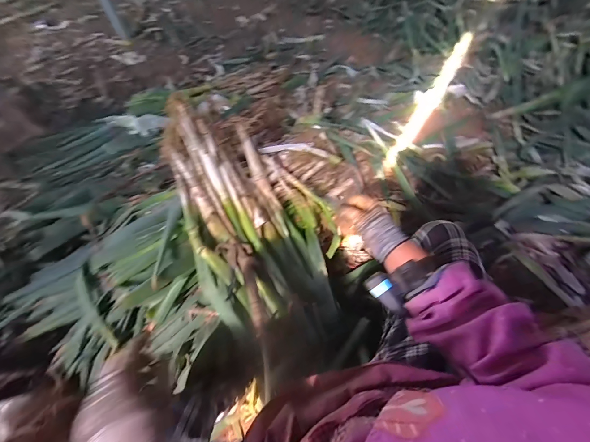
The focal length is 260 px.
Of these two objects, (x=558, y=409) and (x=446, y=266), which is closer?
(x=558, y=409)

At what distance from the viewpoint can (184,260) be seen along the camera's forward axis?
662 mm

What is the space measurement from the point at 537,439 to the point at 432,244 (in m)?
0.311

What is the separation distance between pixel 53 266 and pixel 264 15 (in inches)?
73.00

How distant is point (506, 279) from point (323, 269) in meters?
0.681

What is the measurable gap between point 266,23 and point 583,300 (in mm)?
2100

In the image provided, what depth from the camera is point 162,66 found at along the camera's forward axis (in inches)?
57.91

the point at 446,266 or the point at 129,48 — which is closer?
the point at 446,266

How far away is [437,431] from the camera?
216 mm

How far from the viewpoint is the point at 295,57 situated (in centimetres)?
144.9

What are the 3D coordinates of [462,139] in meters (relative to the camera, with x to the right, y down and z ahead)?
(0.728, -0.351, 1.134)

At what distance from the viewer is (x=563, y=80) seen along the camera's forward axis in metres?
1.238

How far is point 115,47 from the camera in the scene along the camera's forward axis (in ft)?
5.146

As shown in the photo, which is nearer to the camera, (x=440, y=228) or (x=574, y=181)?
(x=440, y=228)

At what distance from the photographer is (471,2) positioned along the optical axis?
147.2 cm

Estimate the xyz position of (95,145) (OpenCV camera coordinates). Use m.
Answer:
(-0.769, -0.291, 1.015)

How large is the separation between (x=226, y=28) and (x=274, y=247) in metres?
1.708

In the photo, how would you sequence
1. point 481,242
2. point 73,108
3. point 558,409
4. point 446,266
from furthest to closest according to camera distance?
point 73,108 > point 481,242 > point 446,266 > point 558,409

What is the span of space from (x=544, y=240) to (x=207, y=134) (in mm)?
1119

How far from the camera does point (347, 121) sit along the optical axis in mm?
1159

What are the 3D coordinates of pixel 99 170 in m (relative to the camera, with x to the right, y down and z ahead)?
(-0.750, -0.195, 1.008)

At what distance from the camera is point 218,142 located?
2.474 feet

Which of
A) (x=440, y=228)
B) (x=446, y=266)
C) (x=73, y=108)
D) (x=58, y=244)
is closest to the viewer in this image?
(x=446, y=266)
